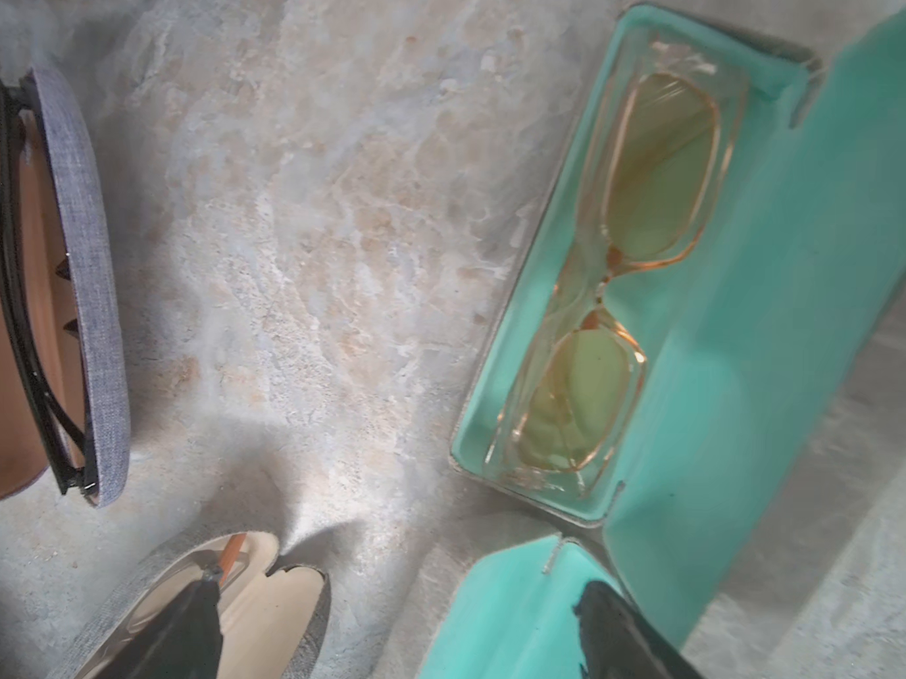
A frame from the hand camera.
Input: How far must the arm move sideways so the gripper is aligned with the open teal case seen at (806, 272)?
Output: right 0.101 m
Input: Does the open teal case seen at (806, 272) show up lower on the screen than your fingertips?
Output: no
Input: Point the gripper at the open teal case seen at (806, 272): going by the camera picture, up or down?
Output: up
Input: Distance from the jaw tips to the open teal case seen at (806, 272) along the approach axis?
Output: about 0.044 m
